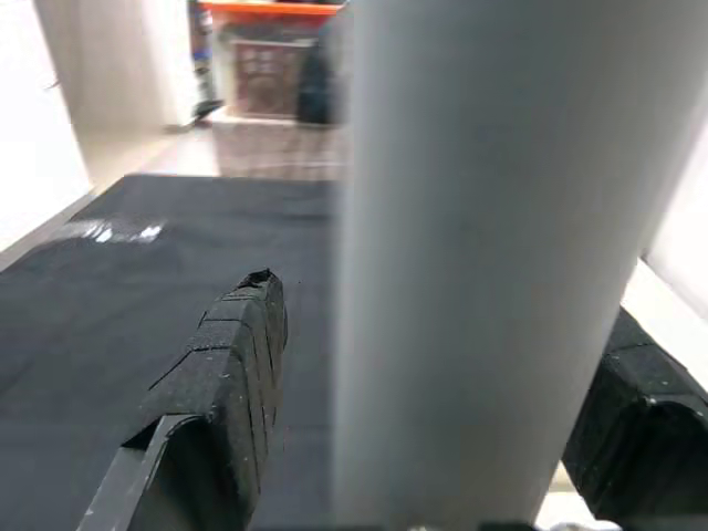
(1) Report the depth value at the spot at x=427, y=482.
Solution: The camera is 0.070m from the spot at x=427, y=482.
(2) Say the depth of the spot at x=466, y=447.
Solution: Depth: 0.066m.
(3) Say the depth of the spot at x=440, y=465.
Solution: Maybe 0.068m.
(4) Depth reading at the spot at x=480, y=381?
Solution: It's about 0.061m away.
(5) What's the camera's distance to the spot at x=141, y=420?
Solution: Maybe 0.061m.
(6) how far away is the spot at x=219, y=495 from the camera in this shot
Solution: The spot at x=219, y=495 sits about 0.067m away.
